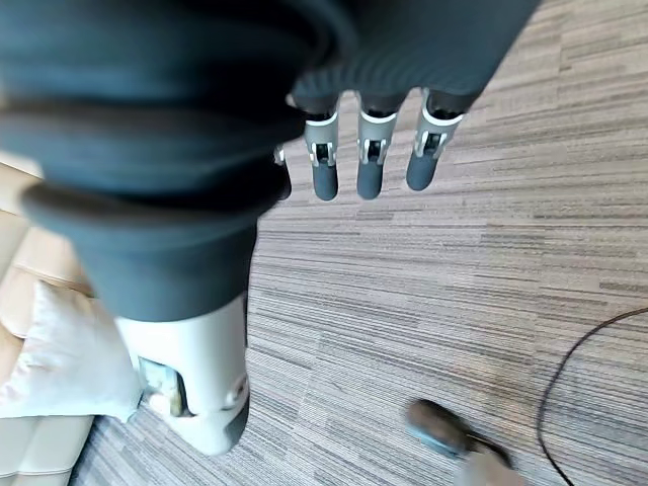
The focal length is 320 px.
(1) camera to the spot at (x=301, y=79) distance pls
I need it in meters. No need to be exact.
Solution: about 0.07 m
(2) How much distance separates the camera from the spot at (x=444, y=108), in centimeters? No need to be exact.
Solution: about 11 cm
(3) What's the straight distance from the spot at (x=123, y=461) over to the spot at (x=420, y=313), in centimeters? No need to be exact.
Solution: about 107 cm
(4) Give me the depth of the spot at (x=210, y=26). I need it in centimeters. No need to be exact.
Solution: about 4 cm
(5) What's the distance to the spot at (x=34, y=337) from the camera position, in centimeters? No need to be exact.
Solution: about 93 cm
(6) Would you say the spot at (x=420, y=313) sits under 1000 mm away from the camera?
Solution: yep
